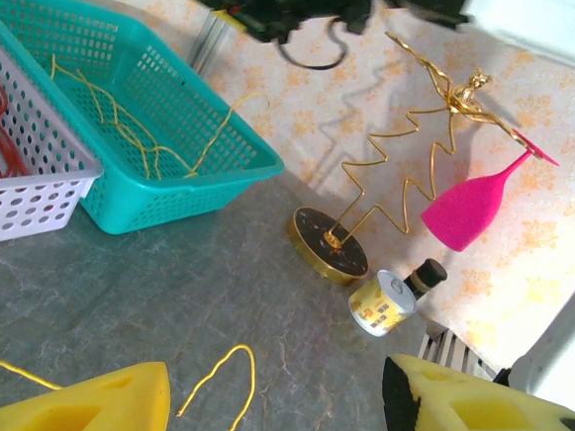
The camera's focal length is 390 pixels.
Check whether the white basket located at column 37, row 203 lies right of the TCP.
no
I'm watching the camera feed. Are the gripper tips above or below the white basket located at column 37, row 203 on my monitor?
Below.
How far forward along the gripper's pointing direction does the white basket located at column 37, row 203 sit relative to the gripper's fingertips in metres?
About 0.222 m.
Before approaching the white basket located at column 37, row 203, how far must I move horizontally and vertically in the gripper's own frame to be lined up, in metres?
0.199 m to the left; 0.043 m down.
